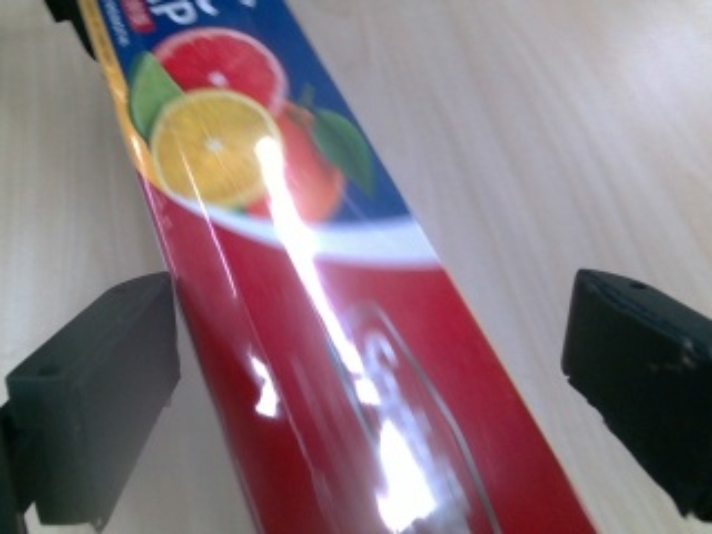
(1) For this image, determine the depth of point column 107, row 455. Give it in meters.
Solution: 0.068m
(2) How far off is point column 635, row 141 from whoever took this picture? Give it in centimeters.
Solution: 29.8cm
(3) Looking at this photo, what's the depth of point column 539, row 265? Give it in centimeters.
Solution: 26.3cm
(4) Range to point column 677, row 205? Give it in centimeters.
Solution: 28.1cm
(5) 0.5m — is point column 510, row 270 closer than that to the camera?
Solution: yes
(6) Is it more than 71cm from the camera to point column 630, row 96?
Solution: no
